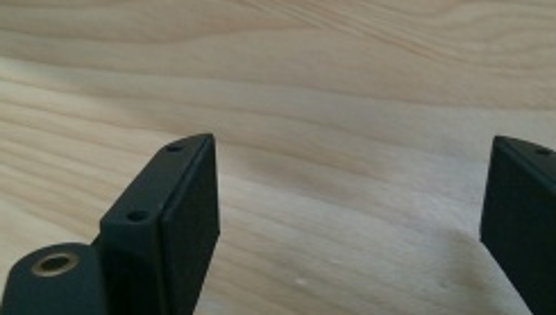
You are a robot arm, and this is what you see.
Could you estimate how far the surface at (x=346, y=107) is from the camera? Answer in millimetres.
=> Approximately 137 millimetres.
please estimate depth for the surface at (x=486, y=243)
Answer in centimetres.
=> 11.4 centimetres from the camera.
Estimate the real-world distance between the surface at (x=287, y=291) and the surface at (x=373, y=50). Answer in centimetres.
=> They're about 7.3 centimetres apart.
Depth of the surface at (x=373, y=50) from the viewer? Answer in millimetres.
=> 144 millimetres or so.
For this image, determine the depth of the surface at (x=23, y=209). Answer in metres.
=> Depth: 0.140 metres.
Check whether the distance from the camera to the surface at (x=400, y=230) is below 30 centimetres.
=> yes
